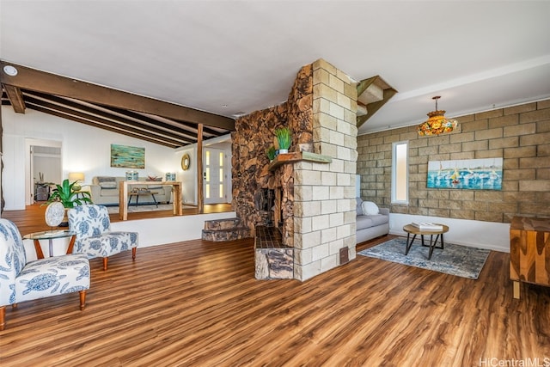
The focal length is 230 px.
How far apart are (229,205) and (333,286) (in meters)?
5.01

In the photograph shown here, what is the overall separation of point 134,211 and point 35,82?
359 centimetres

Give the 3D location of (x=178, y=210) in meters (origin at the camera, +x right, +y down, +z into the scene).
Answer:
(-2.08, 0.57, 4.96)

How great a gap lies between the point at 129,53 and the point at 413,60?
358 centimetres

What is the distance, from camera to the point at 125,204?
13.9ft

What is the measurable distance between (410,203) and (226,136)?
529 centimetres

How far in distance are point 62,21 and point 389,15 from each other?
3183 mm

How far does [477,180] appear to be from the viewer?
14.4 feet

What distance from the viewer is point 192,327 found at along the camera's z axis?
1862 mm

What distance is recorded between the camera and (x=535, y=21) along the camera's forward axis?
224 centimetres

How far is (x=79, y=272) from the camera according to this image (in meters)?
2.10

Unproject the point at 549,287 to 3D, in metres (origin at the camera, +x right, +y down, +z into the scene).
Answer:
(3.11, 1.18, 2.61)

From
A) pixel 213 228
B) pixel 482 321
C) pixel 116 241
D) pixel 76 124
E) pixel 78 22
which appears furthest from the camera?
pixel 76 124

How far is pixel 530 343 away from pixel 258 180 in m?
4.19

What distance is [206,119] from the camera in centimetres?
519

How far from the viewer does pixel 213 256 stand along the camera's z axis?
3717 mm

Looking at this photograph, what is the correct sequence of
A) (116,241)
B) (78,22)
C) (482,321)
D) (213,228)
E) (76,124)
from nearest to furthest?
(482,321), (78,22), (116,241), (213,228), (76,124)

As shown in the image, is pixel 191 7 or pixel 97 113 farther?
pixel 97 113

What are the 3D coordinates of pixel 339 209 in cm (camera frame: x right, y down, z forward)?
(92, 37, 333)

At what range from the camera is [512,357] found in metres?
1.52

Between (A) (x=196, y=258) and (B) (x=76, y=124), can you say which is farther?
(B) (x=76, y=124)

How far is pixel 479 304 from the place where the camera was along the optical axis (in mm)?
2227
